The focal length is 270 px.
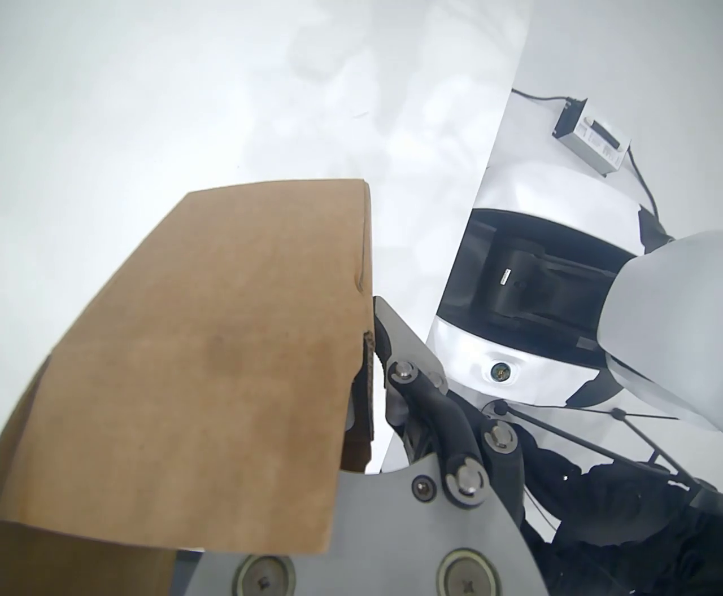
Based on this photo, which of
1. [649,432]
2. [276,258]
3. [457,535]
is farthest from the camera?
[649,432]

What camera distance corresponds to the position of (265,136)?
0.814 ft

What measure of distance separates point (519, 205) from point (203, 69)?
1.912 feet

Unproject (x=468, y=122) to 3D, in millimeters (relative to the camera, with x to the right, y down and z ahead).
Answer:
(106, -186, 278)

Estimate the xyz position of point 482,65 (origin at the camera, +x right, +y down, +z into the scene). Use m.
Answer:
(0.119, -0.245, 0.268)

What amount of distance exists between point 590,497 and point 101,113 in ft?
3.455

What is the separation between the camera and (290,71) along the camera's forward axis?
24.1 centimetres

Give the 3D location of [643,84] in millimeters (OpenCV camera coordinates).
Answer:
(1189, -924, 1003)

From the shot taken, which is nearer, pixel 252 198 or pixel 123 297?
pixel 123 297

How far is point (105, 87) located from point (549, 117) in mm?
1186

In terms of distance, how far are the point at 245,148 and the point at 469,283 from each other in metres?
0.574

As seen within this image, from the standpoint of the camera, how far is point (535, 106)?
89.4 centimetres

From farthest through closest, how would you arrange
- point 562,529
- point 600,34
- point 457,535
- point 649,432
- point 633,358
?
point 649,432
point 600,34
point 562,529
point 633,358
point 457,535

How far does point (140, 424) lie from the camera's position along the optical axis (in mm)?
50

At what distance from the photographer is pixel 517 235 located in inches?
26.21

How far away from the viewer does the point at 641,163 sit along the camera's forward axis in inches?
41.22

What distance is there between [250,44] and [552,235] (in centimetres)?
66.0

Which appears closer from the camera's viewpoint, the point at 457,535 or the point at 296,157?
the point at 457,535

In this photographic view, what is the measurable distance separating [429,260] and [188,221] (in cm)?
24.5

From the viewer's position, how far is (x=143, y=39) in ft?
0.704

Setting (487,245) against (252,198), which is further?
(487,245)

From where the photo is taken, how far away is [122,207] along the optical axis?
239 millimetres

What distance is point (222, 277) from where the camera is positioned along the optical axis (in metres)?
0.072
